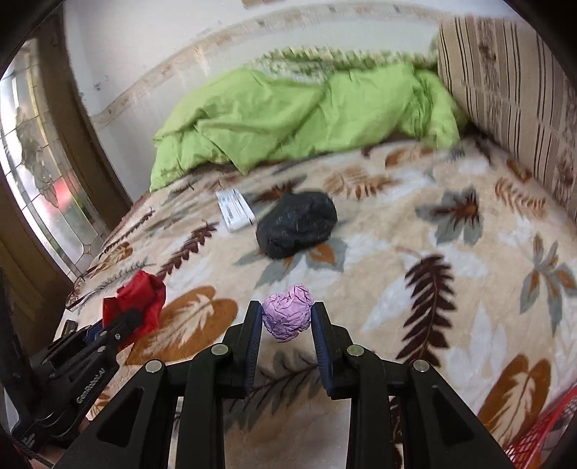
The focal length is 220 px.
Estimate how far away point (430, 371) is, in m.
0.061
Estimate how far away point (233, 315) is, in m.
0.242
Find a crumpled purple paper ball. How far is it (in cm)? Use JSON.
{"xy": [287, 316], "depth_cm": 11.5}
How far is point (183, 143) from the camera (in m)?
0.598
